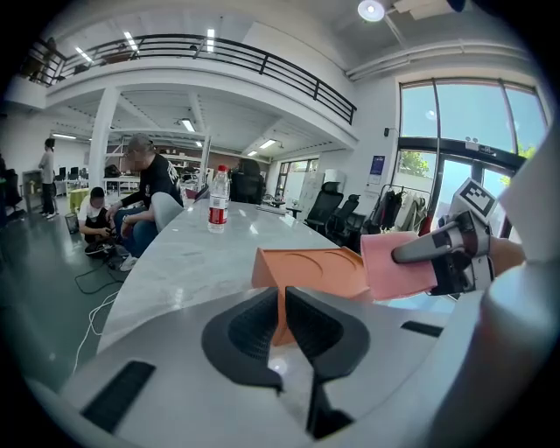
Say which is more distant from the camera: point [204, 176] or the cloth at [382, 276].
Point [204, 176] lies farther out.
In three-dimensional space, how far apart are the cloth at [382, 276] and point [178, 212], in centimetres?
Estimated: 97 centimetres.
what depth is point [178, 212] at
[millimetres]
Its depth is about 711 millimetres.
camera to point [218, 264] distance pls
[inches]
Approximately 11 inches.
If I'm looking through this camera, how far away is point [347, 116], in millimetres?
Approximately 2691 millimetres.
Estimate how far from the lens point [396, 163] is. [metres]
I'd estimate 2.22 metres.
